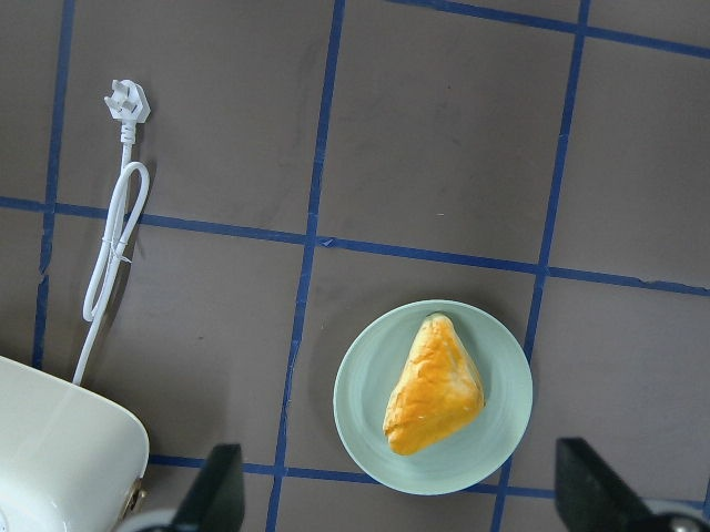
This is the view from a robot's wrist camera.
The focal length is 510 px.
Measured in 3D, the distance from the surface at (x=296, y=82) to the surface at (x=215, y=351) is 273 millimetres.
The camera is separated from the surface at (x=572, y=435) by 547 millimetres.
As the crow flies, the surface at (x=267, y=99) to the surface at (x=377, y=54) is 113 millimetres.
